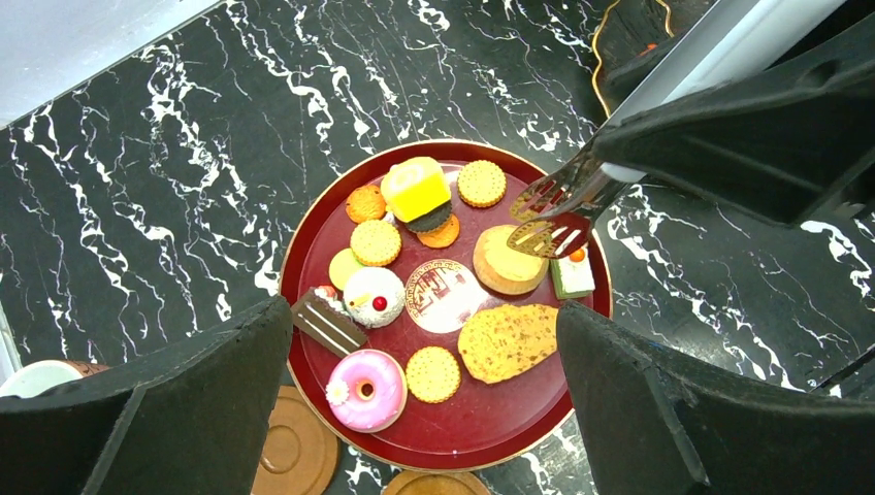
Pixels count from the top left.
Prompt: Hey, in this wrist-cam shot, is the red tray located at x=507, y=407 down or up from the dozen pastries?
1. down
2. up
Response: 1

Prompt: Determine whether the red tray located at x=507, y=407 must be displaced right or left in the image frame to align with the gripper.
1. right
2. left
Response: 2

Prompt: Which way do you shift the gripper sideways to narrow the gap between it and the round tan cake?
1. right
2. left
Response: 1

Prompt: The round tan cake doesn't move. Which direction in the frame, up or down, does the red tray located at x=507, y=407 have to travel to reach it?
1. up
2. down
Response: 1

